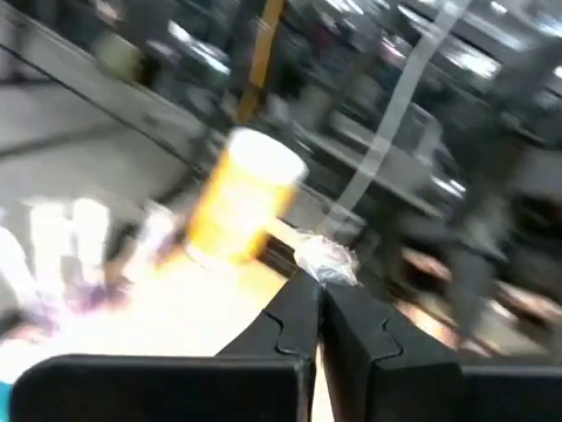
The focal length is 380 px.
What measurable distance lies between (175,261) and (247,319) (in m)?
0.144

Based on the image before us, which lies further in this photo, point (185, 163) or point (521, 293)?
point (185, 163)

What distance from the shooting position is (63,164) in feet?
6.768

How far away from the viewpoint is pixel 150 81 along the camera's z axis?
344.2cm

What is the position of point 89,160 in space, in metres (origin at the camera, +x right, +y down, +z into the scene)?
(-1.124, -0.299, 2.213)

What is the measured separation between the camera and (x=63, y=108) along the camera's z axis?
253.7cm

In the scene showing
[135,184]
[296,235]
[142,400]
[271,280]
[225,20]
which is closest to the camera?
[142,400]

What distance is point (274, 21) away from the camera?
2.424 metres

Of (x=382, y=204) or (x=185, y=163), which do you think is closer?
(x=382, y=204)

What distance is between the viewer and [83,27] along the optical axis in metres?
3.340

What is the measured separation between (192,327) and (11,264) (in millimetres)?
259

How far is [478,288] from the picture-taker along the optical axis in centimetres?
25.4

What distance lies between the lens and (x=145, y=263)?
13.97 inches

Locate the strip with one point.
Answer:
[415,81]

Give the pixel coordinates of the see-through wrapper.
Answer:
(324,269)

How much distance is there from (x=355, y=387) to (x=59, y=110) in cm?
293.2

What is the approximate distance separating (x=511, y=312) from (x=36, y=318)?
14.13 inches

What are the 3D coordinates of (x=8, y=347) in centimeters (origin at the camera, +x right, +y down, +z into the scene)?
(-21.2, 10.6, 28.9)

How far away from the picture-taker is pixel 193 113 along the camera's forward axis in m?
3.394
